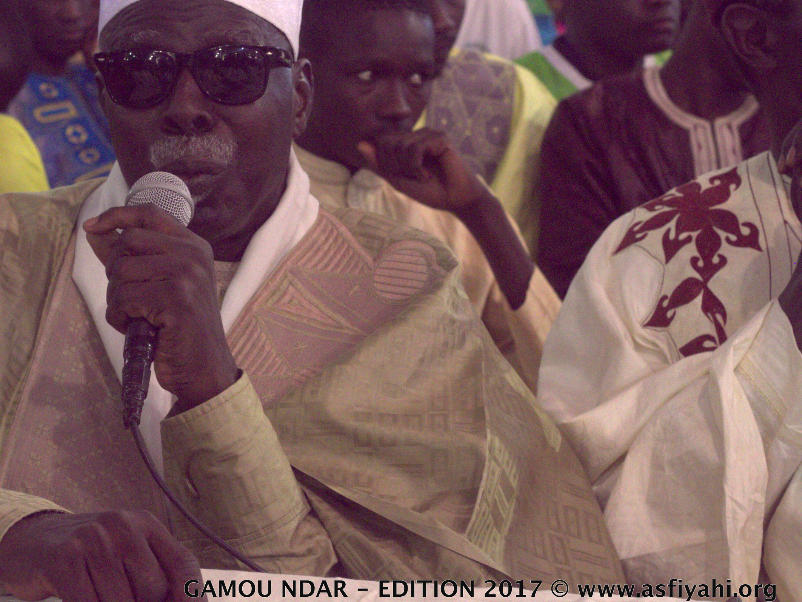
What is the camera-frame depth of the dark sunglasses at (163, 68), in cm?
198.0
